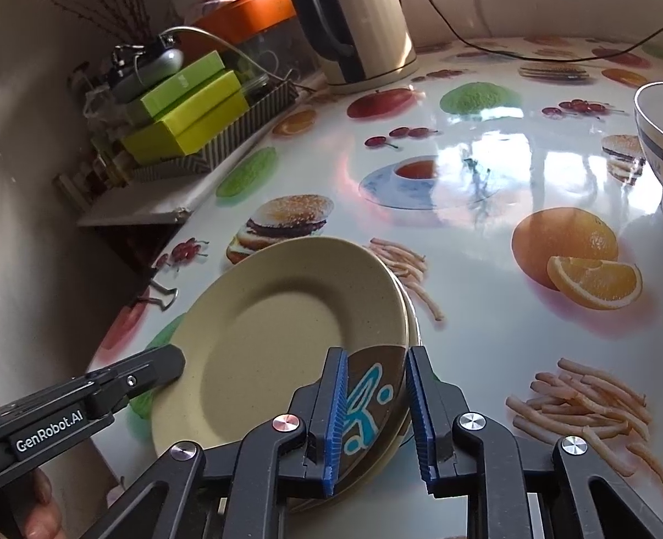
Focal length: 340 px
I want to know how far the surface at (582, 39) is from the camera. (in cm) 35 centimetres from the camera.
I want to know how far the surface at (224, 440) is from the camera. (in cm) 14 centimetres from the camera.
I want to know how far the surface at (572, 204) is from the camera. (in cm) 17 centimetres from the camera.
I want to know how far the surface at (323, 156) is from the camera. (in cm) 32 centimetres from the camera.
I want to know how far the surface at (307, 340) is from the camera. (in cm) 15 centimetres from the camera.
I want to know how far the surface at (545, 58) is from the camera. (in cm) 33 centimetres from the camera.
